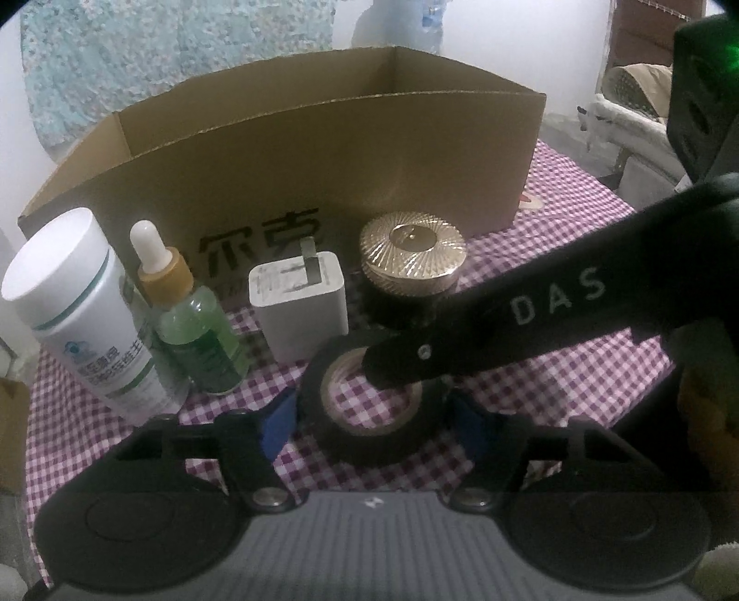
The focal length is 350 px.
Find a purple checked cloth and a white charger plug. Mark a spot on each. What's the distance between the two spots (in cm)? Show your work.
Purple checked cloth: at (577, 379), depth ≈ 17.3 cm
White charger plug: at (300, 305), depth ≈ 15.4 cm
Gap in the image plane ≈ 15.6 cm
Depth gap = 17.3 − 15.4 = 1.9 cm
Distance = √(gap in the image plane² + depth gap²) = √(15.6² + 1.9²) = 15.7 cm
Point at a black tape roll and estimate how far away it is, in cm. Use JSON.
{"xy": [369, 434], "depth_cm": 14.1}
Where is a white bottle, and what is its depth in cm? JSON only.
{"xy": [78, 305], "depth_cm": 8.9}
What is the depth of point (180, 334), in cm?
13.3
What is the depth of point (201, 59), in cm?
95.2
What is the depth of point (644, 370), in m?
0.174
